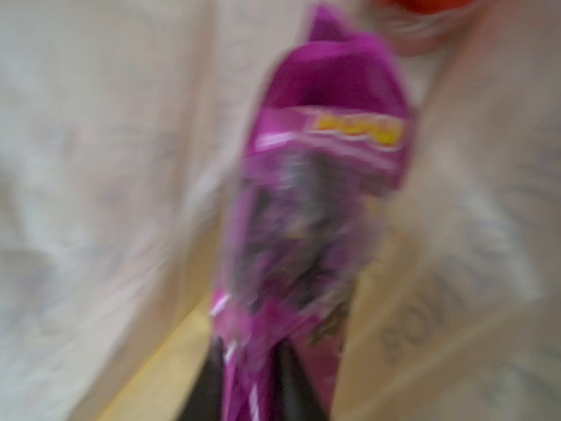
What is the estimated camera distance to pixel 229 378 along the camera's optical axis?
0.07 m

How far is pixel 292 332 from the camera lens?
9.0cm

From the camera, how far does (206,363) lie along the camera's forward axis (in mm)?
76

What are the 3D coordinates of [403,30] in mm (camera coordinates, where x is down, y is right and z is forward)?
(-136, 98, 214)

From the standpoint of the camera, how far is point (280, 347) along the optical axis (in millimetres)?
85

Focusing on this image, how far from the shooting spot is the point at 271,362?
0.264 feet

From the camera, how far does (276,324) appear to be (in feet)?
0.28

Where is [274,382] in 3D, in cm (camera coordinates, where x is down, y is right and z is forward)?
(5.0, -0.2, 7.9)

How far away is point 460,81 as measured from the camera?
21.2 cm

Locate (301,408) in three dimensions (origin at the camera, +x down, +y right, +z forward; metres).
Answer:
(0.046, 0.005, 0.063)

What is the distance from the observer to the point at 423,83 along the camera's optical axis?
0.22 meters

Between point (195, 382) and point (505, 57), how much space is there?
0.889 feet

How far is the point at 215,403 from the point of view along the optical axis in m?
0.06
